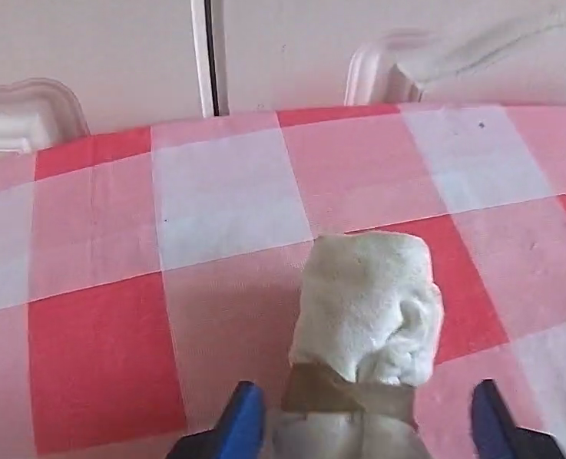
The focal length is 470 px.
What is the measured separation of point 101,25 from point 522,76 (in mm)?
202

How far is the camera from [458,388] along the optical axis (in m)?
0.139

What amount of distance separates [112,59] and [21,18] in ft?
0.147

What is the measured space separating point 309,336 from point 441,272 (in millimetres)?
71

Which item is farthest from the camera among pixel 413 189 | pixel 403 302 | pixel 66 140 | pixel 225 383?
pixel 66 140

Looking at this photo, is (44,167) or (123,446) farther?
(44,167)

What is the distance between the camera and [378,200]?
181 millimetres

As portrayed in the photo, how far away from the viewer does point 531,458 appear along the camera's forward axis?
0.074 m

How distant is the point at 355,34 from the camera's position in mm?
190

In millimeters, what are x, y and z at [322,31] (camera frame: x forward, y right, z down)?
(187, 14, -83)

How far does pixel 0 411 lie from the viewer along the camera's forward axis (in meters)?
0.135

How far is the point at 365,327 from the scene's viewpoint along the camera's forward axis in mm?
113

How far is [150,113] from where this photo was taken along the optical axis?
0.207m

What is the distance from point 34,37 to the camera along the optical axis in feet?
0.528

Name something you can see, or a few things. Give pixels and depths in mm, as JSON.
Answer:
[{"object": "red-and-white checked table", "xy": [100, 364], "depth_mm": 146}]

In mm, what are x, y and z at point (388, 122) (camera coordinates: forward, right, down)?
(205, 46, -49)

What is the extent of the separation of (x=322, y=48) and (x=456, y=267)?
108 millimetres
